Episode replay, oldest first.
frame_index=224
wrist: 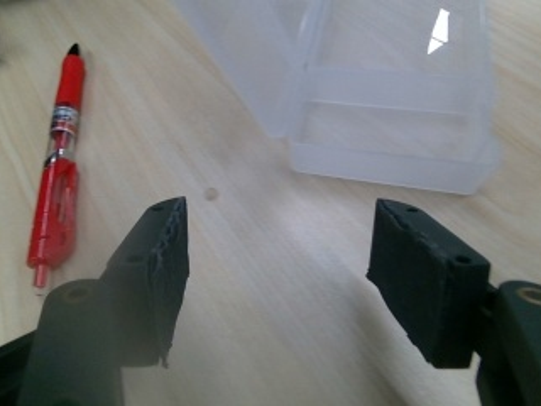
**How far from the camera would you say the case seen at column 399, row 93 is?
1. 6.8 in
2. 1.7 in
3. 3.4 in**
1. 6.8 in

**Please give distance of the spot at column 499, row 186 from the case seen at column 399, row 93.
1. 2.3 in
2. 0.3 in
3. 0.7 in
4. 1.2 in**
1. 2.3 in

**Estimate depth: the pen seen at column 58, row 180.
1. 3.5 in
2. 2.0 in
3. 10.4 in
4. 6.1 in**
4. 6.1 in

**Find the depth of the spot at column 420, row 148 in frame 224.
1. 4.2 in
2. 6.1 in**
2. 6.1 in

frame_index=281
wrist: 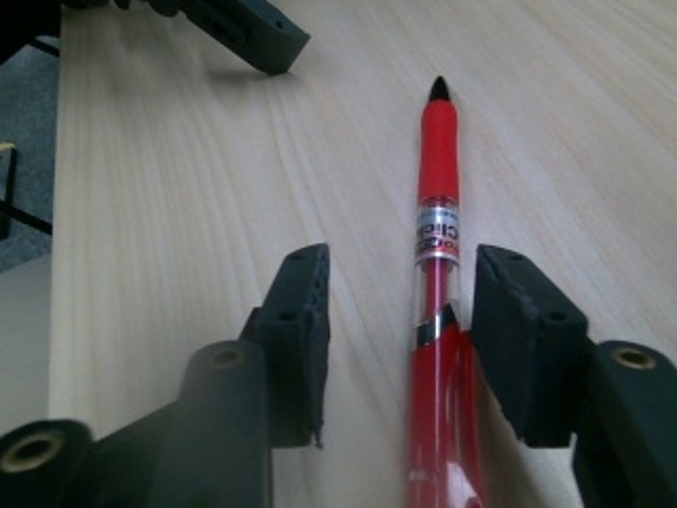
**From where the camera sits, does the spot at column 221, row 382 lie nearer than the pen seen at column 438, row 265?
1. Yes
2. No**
1. Yes

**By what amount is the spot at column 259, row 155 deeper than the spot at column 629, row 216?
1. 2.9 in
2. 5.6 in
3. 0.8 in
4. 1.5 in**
4. 1.5 in

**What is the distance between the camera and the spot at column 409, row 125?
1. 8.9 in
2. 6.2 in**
2. 6.2 in

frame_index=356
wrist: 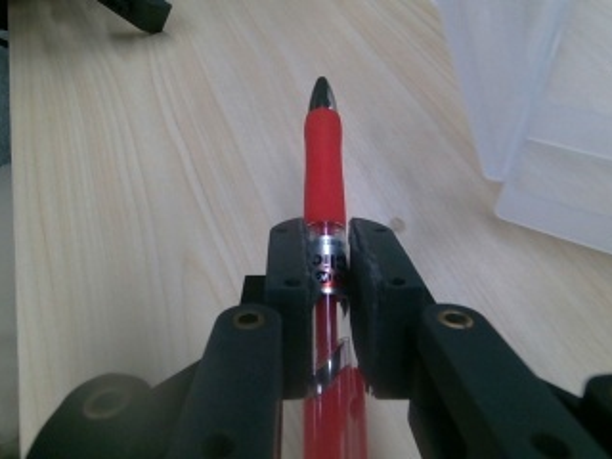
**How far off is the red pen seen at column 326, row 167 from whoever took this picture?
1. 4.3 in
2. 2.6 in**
1. 4.3 in

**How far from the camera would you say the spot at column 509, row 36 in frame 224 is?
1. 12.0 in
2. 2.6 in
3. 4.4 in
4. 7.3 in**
4. 7.3 in

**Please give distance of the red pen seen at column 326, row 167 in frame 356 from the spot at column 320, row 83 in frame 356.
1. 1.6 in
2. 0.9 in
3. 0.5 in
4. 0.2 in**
1. 1.6 in

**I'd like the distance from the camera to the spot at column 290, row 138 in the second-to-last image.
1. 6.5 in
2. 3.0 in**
1. 6.5 in

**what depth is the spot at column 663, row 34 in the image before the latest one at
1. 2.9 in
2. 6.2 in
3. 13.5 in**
2. 6.2 in

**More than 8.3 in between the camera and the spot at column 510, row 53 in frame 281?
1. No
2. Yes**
1. No

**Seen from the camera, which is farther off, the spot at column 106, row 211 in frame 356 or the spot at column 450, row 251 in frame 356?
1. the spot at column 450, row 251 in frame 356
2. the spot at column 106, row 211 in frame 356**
2. the spot at column 106, row 211 in frame 356

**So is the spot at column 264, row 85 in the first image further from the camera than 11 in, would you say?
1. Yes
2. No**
2. No

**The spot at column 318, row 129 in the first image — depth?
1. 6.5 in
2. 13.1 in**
1. 6.5 in

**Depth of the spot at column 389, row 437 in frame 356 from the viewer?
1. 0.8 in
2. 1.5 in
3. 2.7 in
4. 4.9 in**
4. 4.9 in

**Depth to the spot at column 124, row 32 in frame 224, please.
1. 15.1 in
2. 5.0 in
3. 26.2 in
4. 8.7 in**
4. 8.7 in

